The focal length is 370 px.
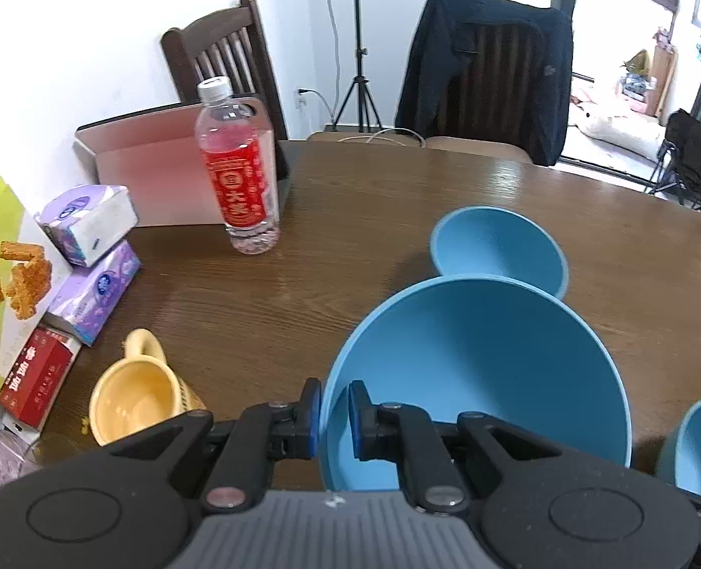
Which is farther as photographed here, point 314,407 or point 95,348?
point 95,348

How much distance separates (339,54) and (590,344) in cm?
172.6

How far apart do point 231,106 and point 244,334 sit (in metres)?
0.246

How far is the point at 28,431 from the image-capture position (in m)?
0.293

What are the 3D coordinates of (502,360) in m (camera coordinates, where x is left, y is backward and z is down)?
(-0.085, -0.193, 0.042)

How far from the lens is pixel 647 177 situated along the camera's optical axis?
190.5cm

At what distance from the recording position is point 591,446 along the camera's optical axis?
0.146 meters

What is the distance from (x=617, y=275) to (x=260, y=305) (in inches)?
19.45

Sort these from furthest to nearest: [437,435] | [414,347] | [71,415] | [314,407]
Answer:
[71,415], [414,347], [314,407], [437,435]

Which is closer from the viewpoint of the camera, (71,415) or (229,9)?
(71,415)

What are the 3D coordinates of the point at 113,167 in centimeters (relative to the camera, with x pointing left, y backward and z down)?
(36.4, -47.4, -18.5)

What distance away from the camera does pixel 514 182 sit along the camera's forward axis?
1.859 ft

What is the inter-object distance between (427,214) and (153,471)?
0.499m

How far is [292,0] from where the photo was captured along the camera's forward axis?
1165 millimetres

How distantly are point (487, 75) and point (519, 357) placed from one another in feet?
3.677

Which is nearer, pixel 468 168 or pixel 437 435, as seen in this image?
pixel 437 435

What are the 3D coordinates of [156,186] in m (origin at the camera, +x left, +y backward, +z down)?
(0.286, -0.489, -0.148)

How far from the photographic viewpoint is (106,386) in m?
0.283

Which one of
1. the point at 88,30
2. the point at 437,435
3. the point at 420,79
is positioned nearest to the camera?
the point at 437,435

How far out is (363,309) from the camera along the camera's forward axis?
1.375ft

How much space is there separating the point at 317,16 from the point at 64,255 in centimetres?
155.2

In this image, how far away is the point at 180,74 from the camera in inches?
24.92

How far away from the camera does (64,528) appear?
1.51 inches
